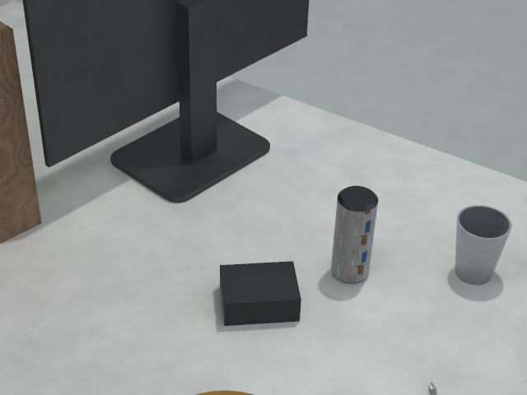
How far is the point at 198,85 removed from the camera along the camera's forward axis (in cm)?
143.3

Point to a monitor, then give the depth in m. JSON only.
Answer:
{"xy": [149, 72], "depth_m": 1.380}

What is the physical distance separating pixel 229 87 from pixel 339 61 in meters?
2.034

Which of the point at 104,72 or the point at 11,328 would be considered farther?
the point at 104,72

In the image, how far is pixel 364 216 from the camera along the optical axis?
4.067ft

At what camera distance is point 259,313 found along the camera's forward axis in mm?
1237

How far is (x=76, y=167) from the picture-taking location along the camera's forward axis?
4.954ft

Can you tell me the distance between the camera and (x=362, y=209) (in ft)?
4.046

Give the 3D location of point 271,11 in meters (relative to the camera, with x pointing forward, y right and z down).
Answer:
(1.528, 0.012, -0.296)

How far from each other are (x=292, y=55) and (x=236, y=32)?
7.383ft

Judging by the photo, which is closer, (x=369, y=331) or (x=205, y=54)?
(x=369, y=331)

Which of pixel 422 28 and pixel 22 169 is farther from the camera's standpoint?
pixel 422 28

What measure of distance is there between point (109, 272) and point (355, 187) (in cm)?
35.7

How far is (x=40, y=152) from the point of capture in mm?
1539

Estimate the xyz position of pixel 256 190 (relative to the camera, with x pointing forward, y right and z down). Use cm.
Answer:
(147.6, -1.1, -1.1)

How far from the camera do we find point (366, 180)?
4.932ft

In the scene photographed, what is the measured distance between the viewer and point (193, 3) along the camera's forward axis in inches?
53.24

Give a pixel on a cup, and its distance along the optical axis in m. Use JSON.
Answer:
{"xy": [477, 249], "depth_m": 1.272}

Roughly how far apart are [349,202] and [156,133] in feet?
1.480
